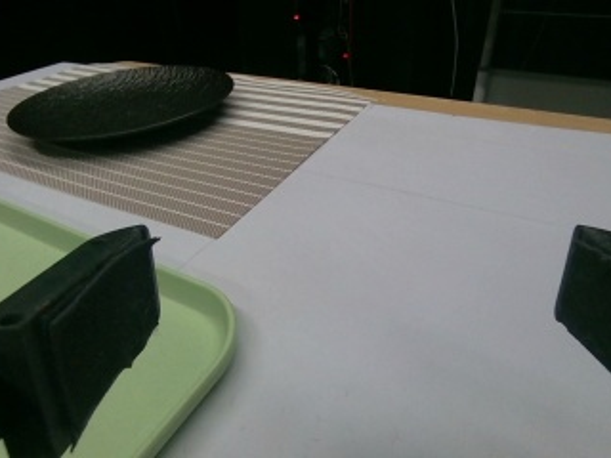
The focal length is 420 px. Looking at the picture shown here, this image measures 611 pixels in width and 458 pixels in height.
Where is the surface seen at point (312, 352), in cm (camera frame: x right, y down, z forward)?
(0.3, 5.3, 18.0)

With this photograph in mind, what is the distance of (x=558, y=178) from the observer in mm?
279

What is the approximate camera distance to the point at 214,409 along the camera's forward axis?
0.16 meters

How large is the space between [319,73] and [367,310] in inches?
75.40

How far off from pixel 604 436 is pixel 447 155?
0.22m

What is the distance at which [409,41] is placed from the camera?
160.9 cm

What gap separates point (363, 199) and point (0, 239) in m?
0.23

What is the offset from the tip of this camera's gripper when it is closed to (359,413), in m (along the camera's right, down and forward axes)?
(0.007, 0.063, 0.043)

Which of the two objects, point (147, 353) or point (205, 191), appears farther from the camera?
point (205, 191)

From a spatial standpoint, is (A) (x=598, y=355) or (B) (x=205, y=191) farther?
(B) (x=205, y=191)

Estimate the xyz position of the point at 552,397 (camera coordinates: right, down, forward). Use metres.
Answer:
(0.094, 0.065, 0.154)

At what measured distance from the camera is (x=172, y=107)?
419 mm

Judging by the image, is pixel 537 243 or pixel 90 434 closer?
pixel 90 434

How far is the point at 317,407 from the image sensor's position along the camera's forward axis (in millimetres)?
159

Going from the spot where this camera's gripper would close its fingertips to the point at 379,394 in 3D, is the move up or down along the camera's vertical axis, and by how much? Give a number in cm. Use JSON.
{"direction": "down", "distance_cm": 5.8}

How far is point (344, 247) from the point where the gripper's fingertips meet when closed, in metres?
0.12

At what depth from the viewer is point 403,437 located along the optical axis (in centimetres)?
14.7

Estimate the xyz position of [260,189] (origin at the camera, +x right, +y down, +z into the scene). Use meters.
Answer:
(-0.031, -0.027, 0.291)

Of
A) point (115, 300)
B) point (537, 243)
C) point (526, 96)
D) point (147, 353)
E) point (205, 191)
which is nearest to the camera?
point (115, 300)

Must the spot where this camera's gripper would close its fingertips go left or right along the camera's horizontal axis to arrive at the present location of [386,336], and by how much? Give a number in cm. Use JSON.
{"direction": "right", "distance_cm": 2.3}

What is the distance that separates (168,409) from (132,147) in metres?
0.27

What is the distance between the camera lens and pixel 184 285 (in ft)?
0.66

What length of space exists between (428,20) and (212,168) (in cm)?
152.6

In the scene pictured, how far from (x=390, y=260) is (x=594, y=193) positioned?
15.3 centimetres

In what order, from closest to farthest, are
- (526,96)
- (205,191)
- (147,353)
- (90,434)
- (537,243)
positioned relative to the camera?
(90,434), (147,353), (537,243), (205,191), (526,96)

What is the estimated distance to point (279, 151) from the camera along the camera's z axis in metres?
0.34

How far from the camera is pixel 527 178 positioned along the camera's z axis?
0.28 meters
